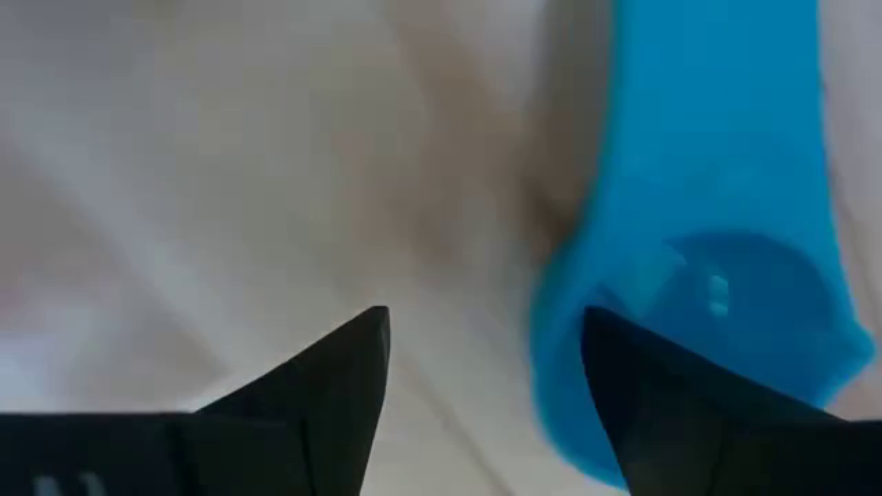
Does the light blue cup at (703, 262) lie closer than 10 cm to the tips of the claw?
yes
